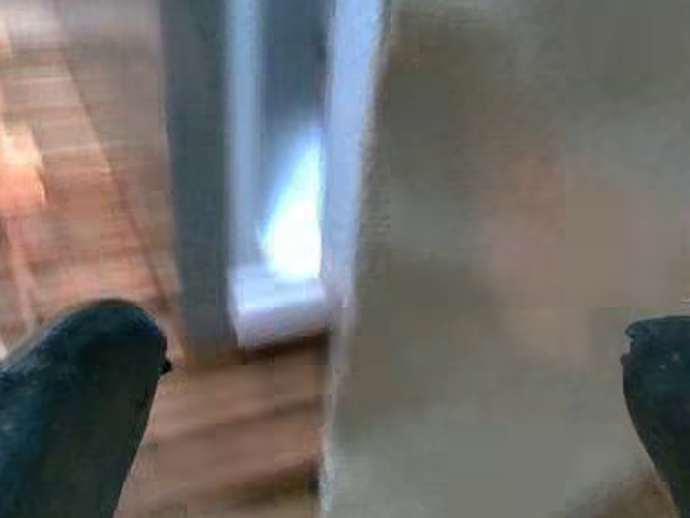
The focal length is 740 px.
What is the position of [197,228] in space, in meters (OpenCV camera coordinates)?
(-0.060, -0.012, 0.293)

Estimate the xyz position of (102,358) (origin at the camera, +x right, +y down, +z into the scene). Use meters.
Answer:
(-0.028, 0.012, 0.083)

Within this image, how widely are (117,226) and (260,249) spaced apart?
0.131m

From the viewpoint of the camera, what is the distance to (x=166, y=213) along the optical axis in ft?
1.006

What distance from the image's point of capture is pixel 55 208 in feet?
1.347

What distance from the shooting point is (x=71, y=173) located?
1.455 ft

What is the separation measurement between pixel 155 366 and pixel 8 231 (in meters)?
0.330

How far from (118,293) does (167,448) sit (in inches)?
3.96

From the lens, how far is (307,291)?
0.317m

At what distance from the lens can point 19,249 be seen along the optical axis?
37.7 centimetres

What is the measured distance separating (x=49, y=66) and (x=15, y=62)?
2.7cm

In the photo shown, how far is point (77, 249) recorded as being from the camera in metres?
0.379

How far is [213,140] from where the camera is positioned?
0.881 feet

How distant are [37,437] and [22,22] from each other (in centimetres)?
64.4

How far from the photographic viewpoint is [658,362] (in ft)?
0.301

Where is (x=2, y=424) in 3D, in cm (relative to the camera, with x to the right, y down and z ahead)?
(-3.1, 1.5, 6.5)

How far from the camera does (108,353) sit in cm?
8.5
